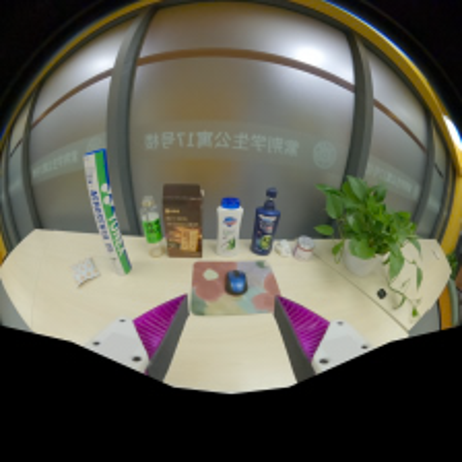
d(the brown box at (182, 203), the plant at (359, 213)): 55.6cm
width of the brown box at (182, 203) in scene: 11.4cm
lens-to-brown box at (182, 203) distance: 49.3cm
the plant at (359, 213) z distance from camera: 47.6cm
